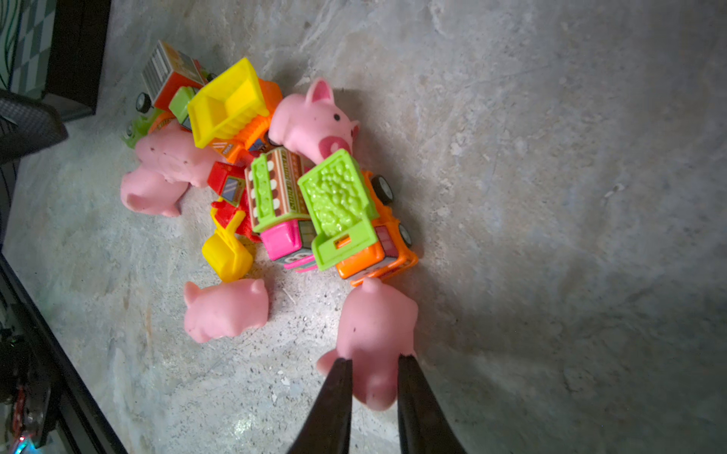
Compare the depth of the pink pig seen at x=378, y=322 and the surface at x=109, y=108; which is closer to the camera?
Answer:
the pink pig seen at x=378, y=322
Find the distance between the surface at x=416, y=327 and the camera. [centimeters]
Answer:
~10.7 centimeters
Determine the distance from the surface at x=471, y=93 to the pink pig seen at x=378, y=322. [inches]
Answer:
~3.5 inches
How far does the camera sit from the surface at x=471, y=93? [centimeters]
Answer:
~10.2 centimeters
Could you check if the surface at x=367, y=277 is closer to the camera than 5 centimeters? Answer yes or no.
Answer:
no
